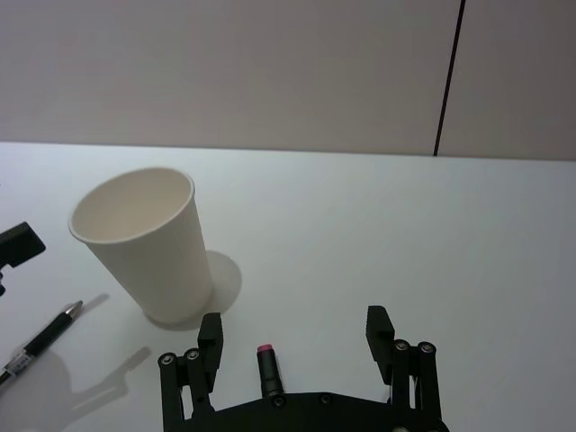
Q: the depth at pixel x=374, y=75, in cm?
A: It's 40.2 cm away.
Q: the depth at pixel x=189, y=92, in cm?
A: It's 48.0 cm away.
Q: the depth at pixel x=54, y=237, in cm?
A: It's 40.6 cm away.
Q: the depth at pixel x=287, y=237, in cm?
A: It's 37.1 cm away.
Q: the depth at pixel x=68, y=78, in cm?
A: It's 50.7 cm away.
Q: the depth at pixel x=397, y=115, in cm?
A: It's 42.8 cm away.
